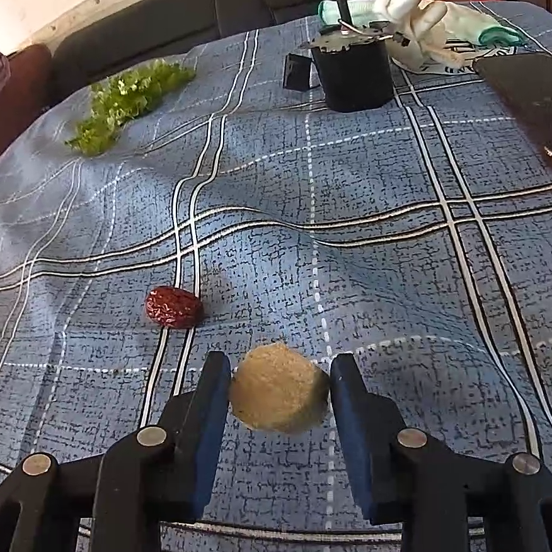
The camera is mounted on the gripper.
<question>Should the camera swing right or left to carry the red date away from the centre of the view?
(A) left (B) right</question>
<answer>(B) right</answer>
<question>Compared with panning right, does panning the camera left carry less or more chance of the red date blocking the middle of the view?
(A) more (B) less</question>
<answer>(A) more</answer>
